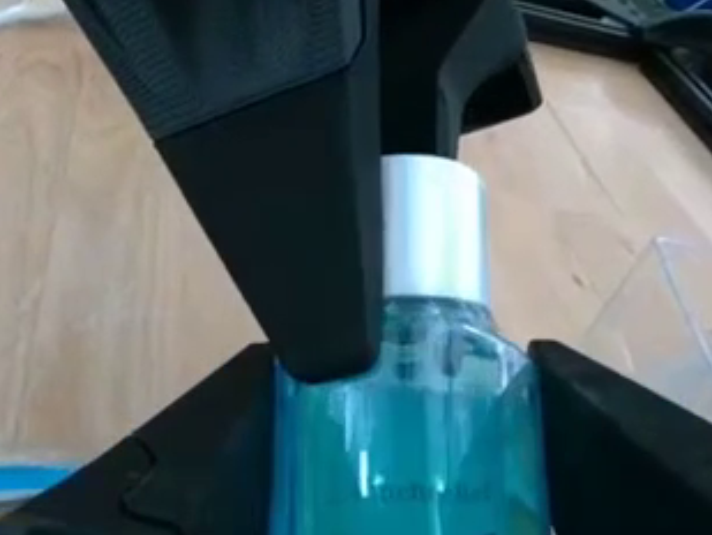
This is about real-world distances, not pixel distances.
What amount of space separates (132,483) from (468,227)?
0.057m

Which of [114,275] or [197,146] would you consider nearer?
[197,146]

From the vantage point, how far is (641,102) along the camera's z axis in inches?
20.77

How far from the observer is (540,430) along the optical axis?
9.7cm

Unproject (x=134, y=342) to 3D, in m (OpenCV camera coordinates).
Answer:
(-0.073, 0.024, 0.242)

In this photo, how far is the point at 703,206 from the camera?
438 millimetres

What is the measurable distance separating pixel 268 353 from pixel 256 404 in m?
0.015

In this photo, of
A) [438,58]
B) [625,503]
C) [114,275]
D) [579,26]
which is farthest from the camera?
[579,26]

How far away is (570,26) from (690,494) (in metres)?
0.540

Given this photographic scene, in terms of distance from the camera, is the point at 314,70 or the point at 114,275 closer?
the point at 314,70

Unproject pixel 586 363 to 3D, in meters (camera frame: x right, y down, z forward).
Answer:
(0.030, 0.012, 0.098)

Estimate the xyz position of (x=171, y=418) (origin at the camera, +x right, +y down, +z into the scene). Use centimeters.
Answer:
(-2.0, 1.6, 7.9)

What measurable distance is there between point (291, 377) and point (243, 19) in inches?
1.78

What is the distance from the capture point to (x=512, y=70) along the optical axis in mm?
169

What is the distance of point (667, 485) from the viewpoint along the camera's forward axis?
0.070 m

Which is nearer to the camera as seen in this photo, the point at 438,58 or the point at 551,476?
the point at 551,476

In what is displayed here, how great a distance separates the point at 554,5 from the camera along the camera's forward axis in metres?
0.585

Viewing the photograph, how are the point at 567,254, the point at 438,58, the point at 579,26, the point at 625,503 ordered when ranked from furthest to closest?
the point at 579,26 > the point at 567,254 > the point at 438,58 > the point at 625,503

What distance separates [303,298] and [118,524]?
0.128ft

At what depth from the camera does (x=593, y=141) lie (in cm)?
45.6

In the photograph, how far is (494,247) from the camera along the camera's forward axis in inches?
13.51

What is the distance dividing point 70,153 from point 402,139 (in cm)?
21.6

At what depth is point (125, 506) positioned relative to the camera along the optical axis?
0.060 m
